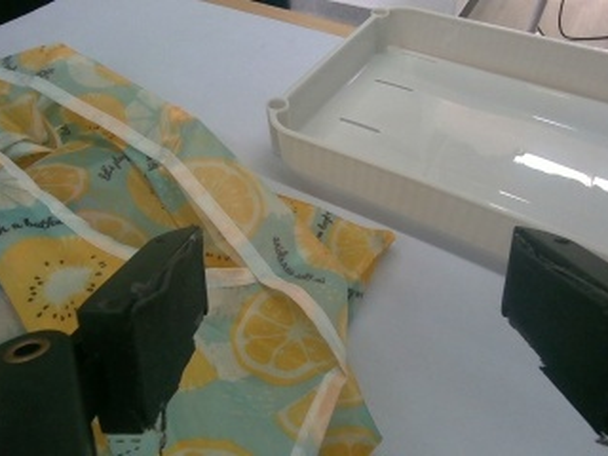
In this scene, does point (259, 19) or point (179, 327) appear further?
point (259, 19)

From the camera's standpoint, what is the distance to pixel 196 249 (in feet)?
0.29

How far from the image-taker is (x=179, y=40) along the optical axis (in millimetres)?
428

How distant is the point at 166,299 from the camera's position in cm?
7.4

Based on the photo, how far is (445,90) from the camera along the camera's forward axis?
346 mm

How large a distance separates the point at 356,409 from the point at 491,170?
0.20 m

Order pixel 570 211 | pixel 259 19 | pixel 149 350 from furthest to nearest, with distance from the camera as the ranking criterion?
pixel 259 19
pixel 570 211
pixel 149 350

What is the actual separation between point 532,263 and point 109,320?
0.08 meters

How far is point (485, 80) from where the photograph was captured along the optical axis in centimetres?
35.0

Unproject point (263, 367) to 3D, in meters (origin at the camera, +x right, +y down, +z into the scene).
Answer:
(-0.016, 0.056, 0.167)

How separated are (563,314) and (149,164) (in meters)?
0.19

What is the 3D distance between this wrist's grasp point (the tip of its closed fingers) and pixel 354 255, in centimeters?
11.8

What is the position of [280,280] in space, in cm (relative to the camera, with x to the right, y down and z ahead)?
(-1.0, 2.2, 17.6)

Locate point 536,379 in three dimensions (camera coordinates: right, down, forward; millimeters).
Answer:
(116, 75, 200)

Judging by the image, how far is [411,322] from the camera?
22.1 cm

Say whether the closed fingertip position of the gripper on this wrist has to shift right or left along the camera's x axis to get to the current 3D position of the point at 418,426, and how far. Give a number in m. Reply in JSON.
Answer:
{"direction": "right", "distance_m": 0.040}

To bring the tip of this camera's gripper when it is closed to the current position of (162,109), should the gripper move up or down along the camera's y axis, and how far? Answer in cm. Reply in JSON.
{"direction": "up", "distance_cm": 6.9}

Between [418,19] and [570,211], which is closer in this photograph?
[570,211]

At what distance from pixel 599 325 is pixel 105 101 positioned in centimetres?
23.8

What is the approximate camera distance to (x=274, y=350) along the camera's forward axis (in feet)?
0.56

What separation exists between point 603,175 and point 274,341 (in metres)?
0.26

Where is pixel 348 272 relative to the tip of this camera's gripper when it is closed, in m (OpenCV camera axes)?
(0.011, 0.018, 0.110)

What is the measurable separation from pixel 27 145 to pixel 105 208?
0.07 m

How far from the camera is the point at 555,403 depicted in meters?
0.19

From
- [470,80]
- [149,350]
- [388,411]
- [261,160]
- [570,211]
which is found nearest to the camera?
[149,350]

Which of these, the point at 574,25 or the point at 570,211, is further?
the point at 574,25

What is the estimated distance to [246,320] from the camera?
174mm
